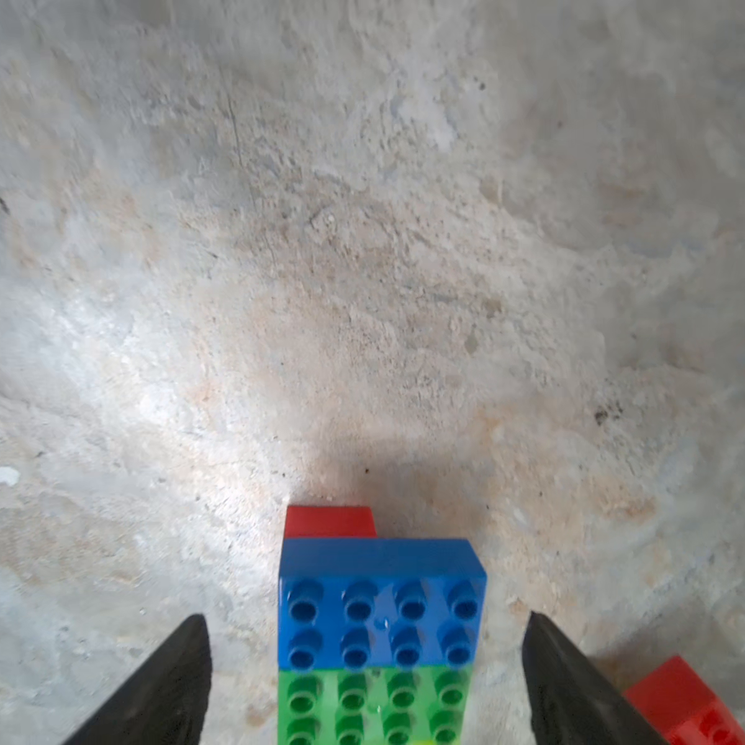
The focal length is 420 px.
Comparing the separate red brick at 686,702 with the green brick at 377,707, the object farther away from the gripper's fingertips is the separate red brick.
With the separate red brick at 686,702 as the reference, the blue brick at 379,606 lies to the left in the picture.
